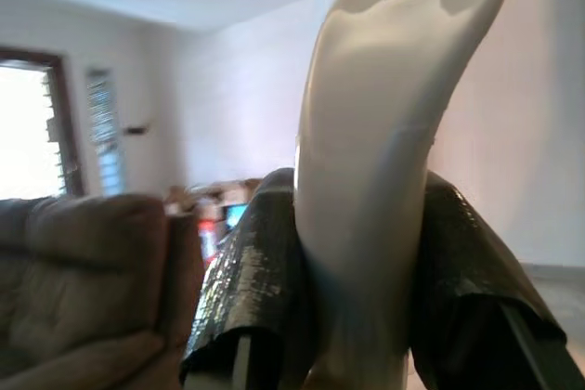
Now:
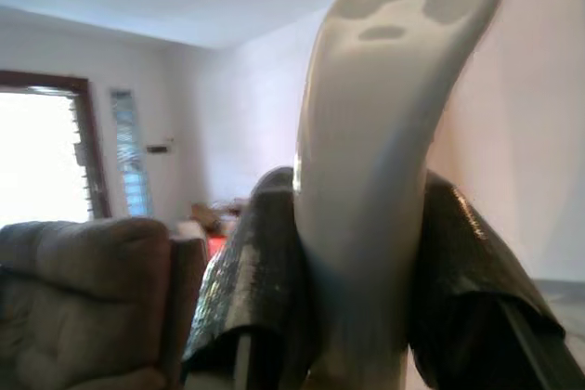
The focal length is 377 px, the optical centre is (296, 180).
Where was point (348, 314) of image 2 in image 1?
on the gripper
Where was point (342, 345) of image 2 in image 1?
on the gripper
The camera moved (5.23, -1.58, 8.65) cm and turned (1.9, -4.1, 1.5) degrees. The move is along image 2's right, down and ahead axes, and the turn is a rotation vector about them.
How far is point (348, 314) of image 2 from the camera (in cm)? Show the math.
In image 1: it moves with the camera, so can't triangulate
Depth by eye ≈ 6.4 cm
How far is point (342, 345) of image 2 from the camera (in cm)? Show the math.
In image 1: it moves with the camera, so can't triangulate
Depth by eye ≈ 6.7 cm
